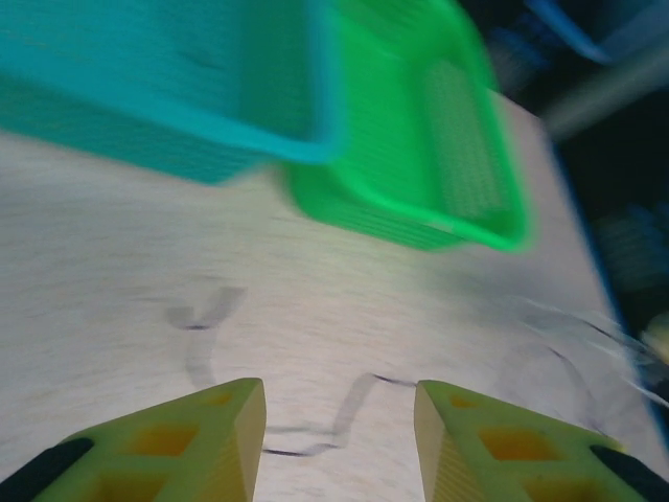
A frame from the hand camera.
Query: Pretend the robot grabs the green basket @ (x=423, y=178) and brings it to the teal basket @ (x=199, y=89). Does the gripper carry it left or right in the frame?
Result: left
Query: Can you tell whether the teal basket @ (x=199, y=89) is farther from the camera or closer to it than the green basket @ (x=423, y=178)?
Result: closer
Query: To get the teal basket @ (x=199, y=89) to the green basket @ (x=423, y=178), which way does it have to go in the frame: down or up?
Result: down
